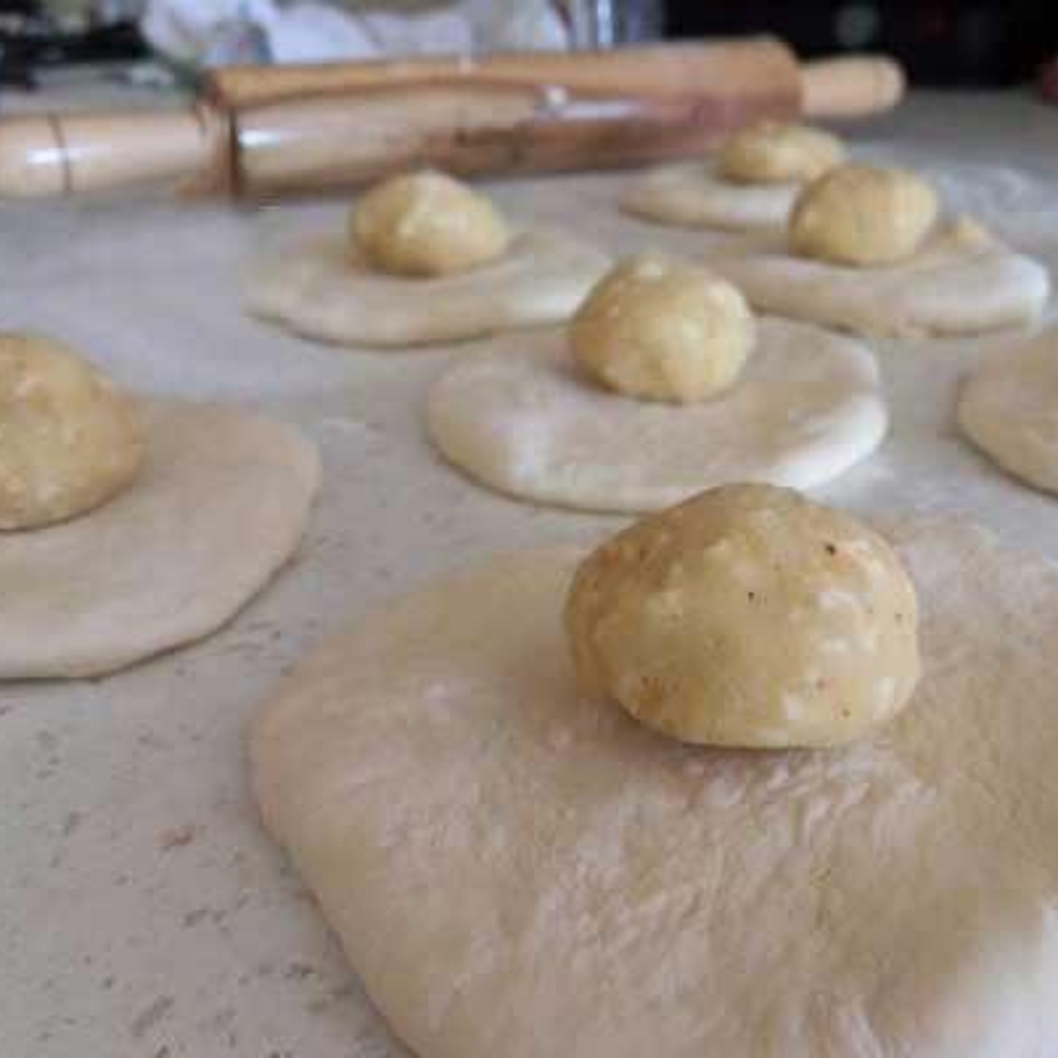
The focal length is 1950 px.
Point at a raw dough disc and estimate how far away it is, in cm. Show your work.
Position in the image: (657, 443)
Endpoints: (429, 432), (884, 411)
Size in the image = sqrt((884 - 429)**2 + (432 - 411)**2) = 455 px
Actual size ~ 13.2 cm
Distance from the camera = focal length * actual size / size in the image = 1950 * 13.2 / 455 = 56.6 cm
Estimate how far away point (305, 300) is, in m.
0.664
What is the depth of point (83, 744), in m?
0.457
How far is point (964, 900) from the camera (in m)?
0.398
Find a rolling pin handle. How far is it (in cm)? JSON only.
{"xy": [96, 152], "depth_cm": 71.5}
